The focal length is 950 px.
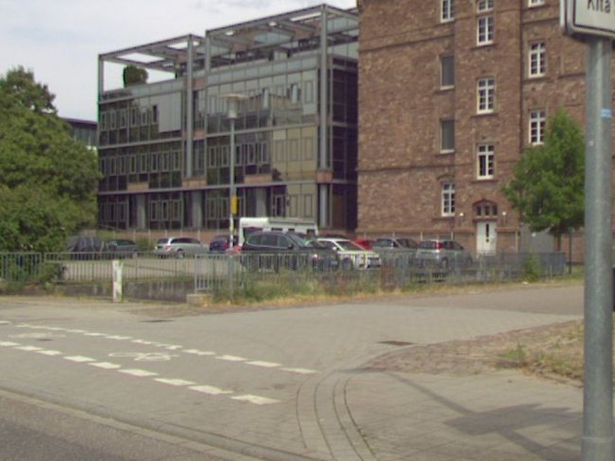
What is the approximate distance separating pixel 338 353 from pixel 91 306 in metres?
11.2

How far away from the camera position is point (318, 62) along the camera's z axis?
2532 inches

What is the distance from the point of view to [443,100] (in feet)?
188

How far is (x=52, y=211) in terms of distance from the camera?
26.7 meters

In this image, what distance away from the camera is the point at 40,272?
26.0 metres

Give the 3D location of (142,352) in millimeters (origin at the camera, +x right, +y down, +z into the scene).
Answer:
(-2154, 1538, 12395)

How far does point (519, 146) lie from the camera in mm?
53655

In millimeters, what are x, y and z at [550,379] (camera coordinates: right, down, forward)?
(2581, 1533, 10086)

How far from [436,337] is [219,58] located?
6506 centimetres

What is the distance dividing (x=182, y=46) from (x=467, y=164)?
93.6 ft

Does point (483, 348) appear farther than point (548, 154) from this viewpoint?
No

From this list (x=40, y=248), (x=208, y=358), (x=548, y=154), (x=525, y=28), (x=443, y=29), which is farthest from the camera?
(x=443, y=29)

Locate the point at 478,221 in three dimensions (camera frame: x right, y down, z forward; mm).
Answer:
(9949, -490, 55046)

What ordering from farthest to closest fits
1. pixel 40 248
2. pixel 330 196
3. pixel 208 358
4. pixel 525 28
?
pixel 330 196 → pixel 525 28 → pixel 40 248 → pixel 208 358

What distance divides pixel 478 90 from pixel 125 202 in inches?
1347

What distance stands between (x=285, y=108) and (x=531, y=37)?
1914 cm

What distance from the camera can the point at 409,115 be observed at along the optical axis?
5903cm

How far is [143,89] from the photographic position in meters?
76.8

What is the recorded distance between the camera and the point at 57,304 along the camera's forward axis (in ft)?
75.9

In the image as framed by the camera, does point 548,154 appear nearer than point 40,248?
No

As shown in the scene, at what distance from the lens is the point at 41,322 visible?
17.7 m

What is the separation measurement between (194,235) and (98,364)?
61554 mm
